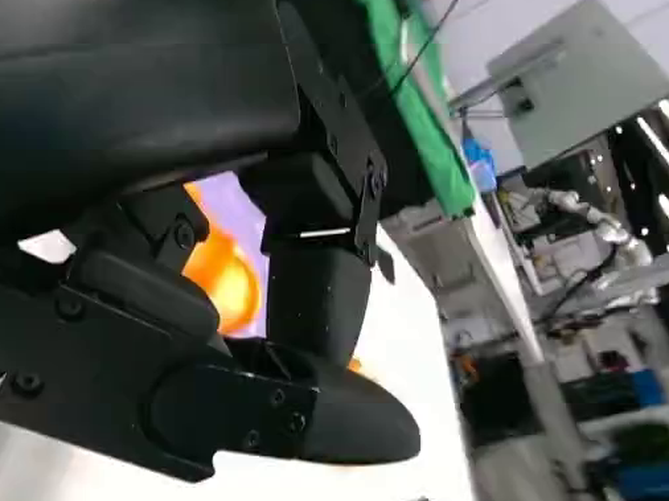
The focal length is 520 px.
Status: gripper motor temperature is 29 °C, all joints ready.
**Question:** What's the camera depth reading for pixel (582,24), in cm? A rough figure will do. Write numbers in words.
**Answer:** One hundred forty-eight centimetres.

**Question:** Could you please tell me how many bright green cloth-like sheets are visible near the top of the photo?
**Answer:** There is one bright green sheet near the top.

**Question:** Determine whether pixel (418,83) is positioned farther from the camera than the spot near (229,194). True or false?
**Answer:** True.

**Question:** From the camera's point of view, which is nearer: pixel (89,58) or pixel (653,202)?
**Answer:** Pixel (89,58).

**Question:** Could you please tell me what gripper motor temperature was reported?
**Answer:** 29 °C

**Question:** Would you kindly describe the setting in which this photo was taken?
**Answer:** It looks like an indoor workshop or lab, with equipment in the background.

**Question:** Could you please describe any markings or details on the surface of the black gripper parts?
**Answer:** The black gripper parts are mostly plain, with small round screw or bolt heads visible on them.

